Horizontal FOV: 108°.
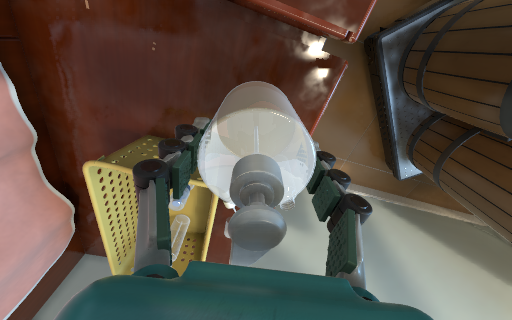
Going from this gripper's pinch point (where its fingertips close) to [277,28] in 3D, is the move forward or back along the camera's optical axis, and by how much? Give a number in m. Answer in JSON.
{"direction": "forward", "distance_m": 0.096}

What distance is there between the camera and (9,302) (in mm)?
322

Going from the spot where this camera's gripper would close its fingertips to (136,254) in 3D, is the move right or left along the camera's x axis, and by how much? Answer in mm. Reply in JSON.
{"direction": "left", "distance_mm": 39}

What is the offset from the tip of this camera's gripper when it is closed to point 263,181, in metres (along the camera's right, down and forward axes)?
(0.004, 0.021, -0.050)

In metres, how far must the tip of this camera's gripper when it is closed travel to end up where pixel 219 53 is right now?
0.186

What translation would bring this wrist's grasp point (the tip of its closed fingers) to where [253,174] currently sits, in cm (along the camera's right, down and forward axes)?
(-0.2, 1.7, -5.3)

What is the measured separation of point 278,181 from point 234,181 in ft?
0.077

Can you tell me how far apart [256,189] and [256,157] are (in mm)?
19

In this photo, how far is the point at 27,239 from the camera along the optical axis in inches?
11.69

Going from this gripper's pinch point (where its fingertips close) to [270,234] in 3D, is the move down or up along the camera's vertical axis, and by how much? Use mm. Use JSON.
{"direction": "down", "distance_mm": 41}

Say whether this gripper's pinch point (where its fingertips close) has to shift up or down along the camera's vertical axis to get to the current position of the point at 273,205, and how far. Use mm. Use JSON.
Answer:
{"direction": "down", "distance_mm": 36}

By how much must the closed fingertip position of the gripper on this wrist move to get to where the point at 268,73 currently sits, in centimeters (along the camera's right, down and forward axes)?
(1.8, -11.8, 12.5)

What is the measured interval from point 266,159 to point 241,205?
0.100ft

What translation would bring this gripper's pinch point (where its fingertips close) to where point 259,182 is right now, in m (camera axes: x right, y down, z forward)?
(0.002, 0.021, -0.052)

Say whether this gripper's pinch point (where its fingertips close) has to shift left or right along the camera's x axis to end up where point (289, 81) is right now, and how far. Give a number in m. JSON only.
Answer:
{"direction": "right", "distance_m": 0.050}

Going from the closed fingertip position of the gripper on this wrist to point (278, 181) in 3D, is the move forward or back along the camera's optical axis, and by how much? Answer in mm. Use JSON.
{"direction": "back", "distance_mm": 50}

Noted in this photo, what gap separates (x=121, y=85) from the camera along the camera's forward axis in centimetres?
28.2

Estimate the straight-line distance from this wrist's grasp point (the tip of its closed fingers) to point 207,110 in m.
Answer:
0.187

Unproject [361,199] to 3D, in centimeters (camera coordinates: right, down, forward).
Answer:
(5.6, 2.1, 9.9)

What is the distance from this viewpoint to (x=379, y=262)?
0.820 metres
